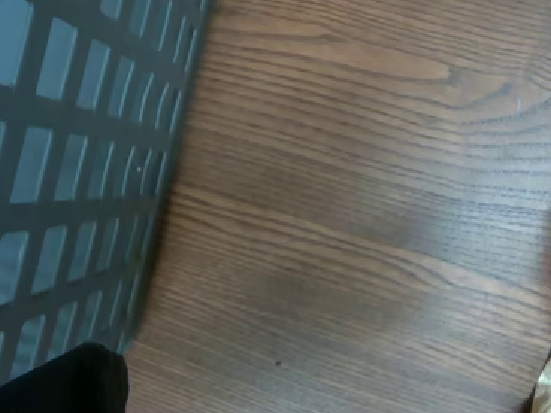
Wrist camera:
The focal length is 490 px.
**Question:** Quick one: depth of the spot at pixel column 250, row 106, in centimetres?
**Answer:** 32.8 cm

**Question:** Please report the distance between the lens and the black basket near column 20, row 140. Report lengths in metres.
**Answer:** 0.167 m

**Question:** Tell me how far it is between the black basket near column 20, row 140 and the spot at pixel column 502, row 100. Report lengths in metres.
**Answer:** 0.260 m

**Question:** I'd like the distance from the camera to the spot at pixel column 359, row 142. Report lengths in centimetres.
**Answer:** 31.2 cm

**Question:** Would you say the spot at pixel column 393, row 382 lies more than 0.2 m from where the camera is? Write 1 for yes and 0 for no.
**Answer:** 1

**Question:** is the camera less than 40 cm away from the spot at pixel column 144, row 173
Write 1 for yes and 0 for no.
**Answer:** 1

